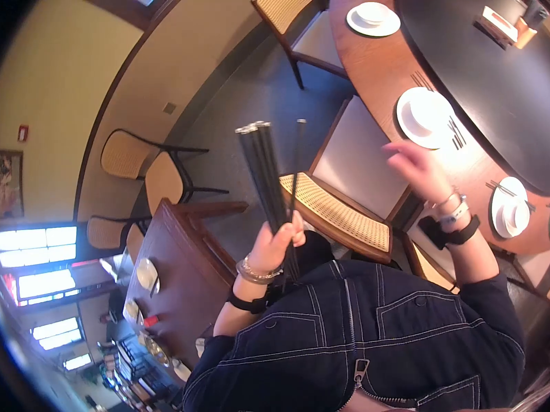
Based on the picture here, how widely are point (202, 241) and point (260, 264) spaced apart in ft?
2.15

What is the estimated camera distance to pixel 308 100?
1400mm

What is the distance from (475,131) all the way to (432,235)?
16.54 inches

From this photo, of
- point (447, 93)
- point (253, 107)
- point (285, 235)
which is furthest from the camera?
point (253, 107)

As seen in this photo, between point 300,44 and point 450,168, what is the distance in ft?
3.05

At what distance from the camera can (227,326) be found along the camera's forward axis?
0.33 meters

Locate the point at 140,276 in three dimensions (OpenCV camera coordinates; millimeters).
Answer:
(-756, 398, 952)

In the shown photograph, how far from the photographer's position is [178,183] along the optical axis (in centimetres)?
120.2

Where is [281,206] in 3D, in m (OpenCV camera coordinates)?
(0.009, 0.001, 0.274)

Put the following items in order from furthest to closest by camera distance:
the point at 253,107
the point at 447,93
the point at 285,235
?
the point at 253,107
the point at 447,93
the point at 285,235

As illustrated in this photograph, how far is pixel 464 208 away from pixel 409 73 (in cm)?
49.0

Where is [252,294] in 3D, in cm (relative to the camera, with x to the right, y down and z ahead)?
(-4.0, 14.7, 32.7)

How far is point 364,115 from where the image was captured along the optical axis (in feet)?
2.73

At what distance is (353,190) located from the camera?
34.48 inches

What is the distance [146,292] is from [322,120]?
1546 mm

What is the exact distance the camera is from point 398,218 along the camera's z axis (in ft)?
2.87

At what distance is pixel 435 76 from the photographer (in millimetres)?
400

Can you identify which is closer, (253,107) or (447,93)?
(447,93)

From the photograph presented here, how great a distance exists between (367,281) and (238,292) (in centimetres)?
20.4

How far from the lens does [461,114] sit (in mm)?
385

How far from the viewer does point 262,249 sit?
0.980ft
